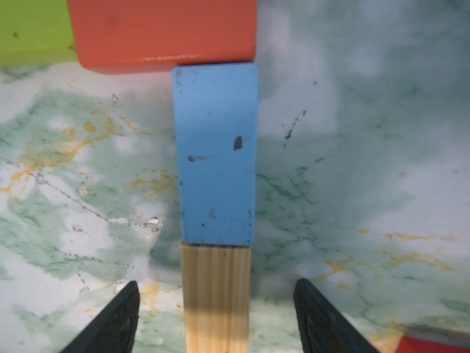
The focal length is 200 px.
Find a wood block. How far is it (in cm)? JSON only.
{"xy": [214, 266], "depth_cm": 8.3}
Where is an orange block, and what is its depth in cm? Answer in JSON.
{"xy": [132, 34], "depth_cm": 6.5}
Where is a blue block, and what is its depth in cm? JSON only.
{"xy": [214, 90], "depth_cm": 6.7}
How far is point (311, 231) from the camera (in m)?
0.090
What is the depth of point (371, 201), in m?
0.084
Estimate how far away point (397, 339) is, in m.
0.098
